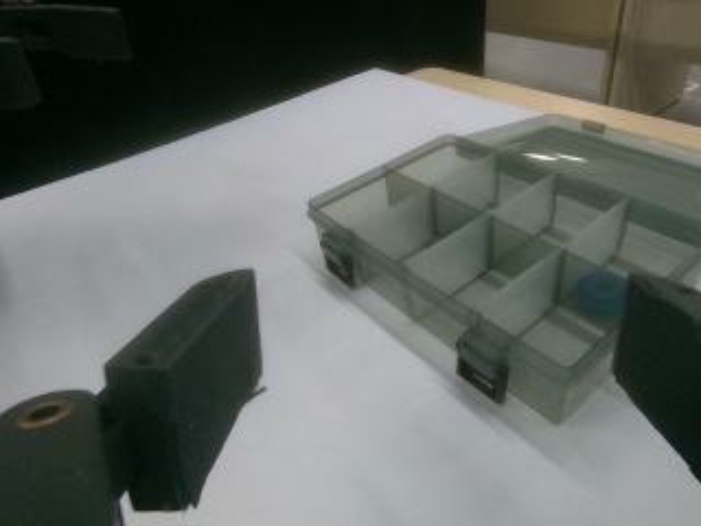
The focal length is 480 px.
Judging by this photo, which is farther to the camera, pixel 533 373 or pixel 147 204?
pixel 147 204

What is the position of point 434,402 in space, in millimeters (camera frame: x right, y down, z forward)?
(40, 66, 222)

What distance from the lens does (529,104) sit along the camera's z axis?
1.729 ft

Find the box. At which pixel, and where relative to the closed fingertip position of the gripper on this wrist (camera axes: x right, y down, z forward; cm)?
[500,246], offset (6.8, -1.8, 15.9)

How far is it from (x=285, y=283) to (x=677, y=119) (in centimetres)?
196.2

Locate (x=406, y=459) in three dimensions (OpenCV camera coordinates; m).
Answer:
(0.024, 0.085, 0.203)

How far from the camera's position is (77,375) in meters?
0.280

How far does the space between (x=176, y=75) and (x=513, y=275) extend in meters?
0.826

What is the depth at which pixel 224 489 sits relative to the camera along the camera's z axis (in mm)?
208

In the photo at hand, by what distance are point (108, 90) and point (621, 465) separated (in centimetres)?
91.8

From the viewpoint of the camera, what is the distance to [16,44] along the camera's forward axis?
19.5 centimetres

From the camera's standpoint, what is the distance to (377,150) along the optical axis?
1.477 ft

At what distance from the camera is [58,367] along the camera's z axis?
0.289 metres

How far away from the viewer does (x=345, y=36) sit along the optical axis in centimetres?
108.1

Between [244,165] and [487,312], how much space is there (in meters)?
0.324

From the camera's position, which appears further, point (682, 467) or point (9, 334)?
point (9, 334)

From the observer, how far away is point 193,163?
487 mm

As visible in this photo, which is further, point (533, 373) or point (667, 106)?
point (667, 106)
